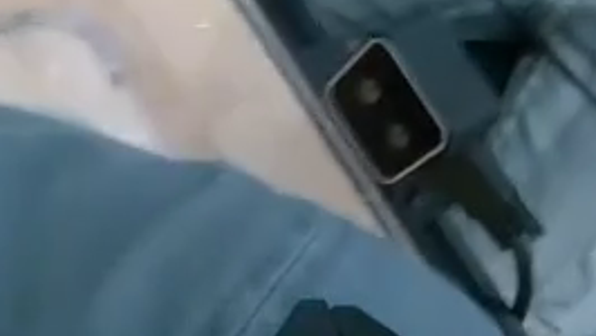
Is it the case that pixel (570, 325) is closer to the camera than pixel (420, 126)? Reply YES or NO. NO
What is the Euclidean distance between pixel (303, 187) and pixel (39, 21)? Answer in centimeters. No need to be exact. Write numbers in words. Eleven centimetres
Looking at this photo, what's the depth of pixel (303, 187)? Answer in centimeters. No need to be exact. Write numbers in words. Twenty-seven centimetres
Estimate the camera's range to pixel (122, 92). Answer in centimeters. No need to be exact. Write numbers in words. Twenty-six centimetres
